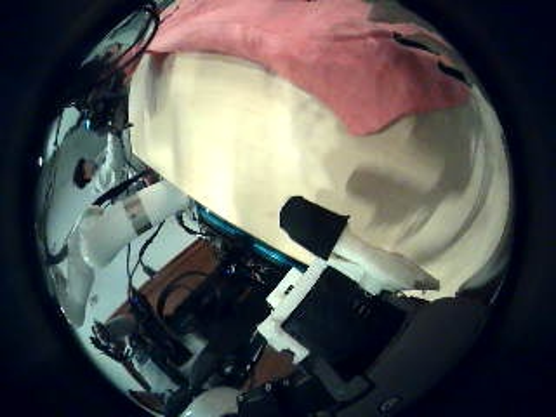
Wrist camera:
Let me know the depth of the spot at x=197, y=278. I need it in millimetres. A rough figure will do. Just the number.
1206
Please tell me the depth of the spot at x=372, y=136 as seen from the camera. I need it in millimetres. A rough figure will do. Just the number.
68
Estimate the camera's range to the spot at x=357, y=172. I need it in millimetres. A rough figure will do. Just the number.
85
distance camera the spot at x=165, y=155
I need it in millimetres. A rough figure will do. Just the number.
209
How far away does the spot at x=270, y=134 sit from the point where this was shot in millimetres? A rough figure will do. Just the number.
103
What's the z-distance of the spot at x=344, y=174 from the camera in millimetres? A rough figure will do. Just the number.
90
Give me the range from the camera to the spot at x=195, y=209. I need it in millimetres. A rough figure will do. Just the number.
321
